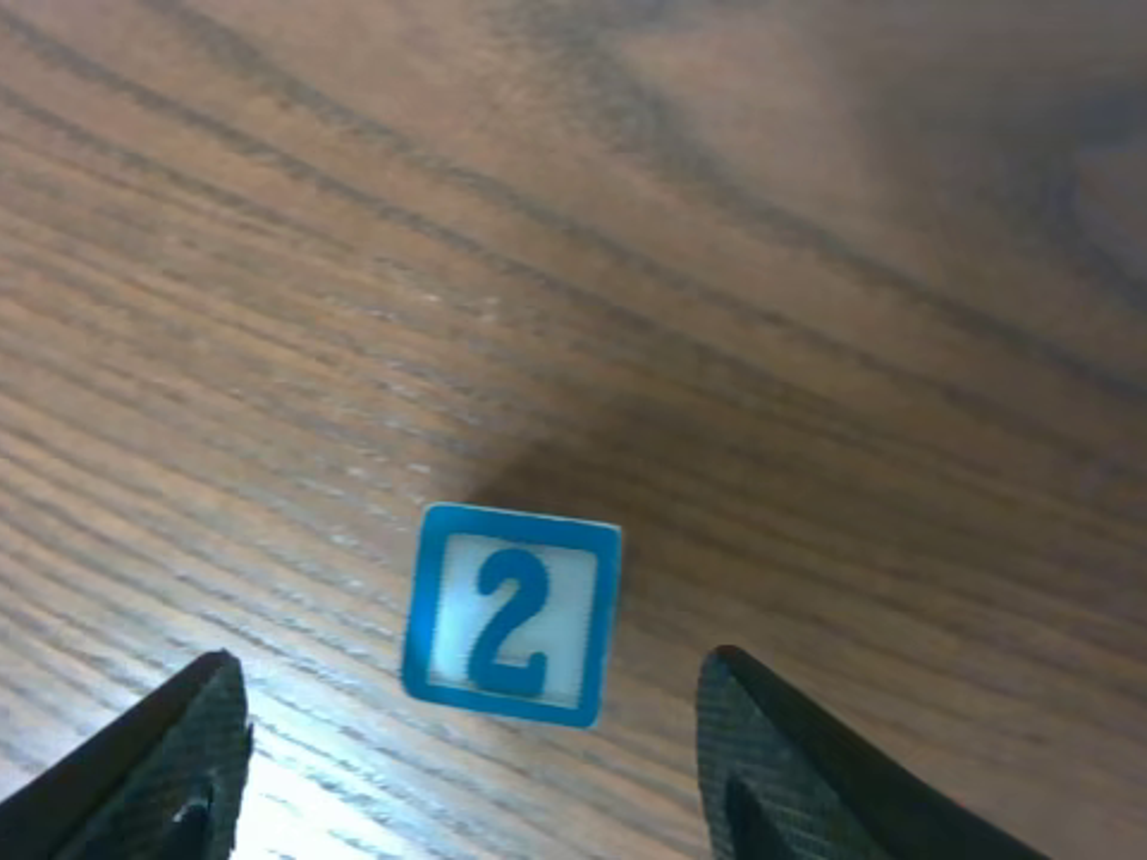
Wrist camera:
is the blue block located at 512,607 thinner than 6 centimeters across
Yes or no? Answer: yes
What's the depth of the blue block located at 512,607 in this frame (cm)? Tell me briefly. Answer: It's 11.1 centimeters away.
